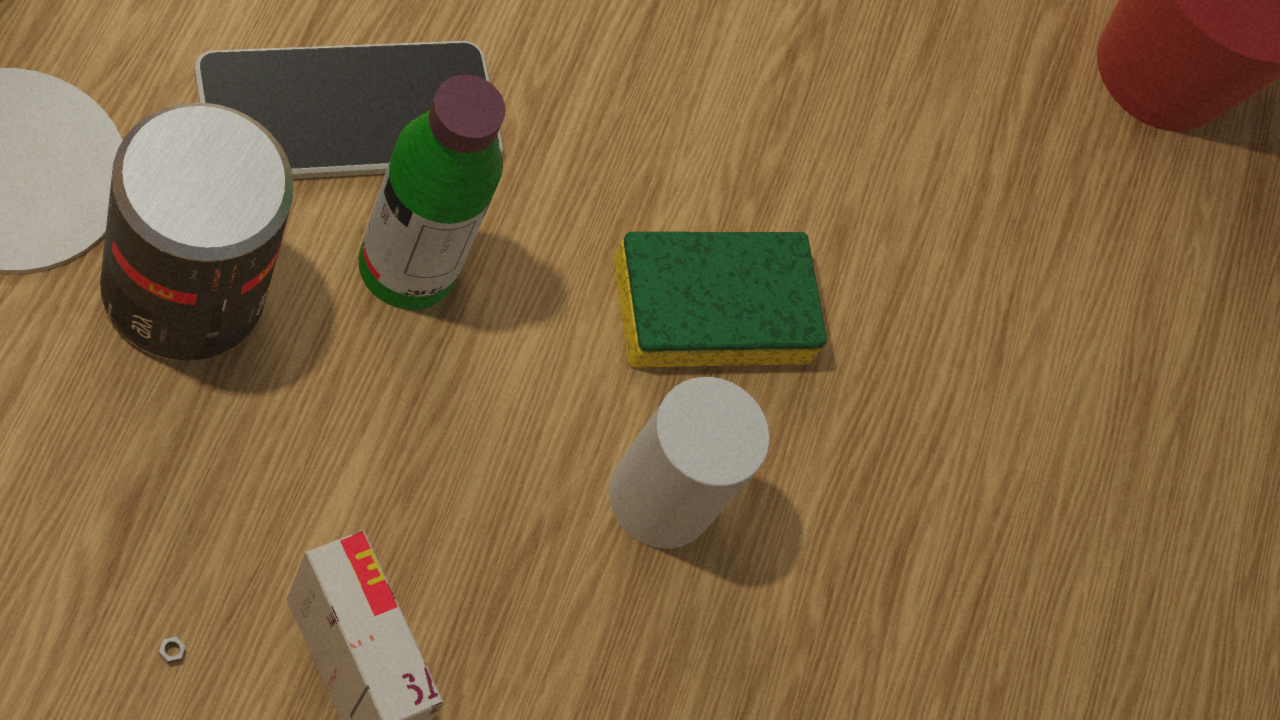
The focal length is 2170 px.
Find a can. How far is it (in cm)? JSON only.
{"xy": [193, 230], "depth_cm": 88.2}
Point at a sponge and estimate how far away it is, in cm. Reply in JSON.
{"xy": [718, 299], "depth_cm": 103.3}
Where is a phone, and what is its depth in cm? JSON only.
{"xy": [335, 97], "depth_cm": 104.2}
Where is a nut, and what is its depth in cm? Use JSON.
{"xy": [171, 642], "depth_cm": 91.9}
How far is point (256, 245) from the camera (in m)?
0.890
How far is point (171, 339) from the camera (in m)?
0.951
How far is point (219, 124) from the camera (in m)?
0.904
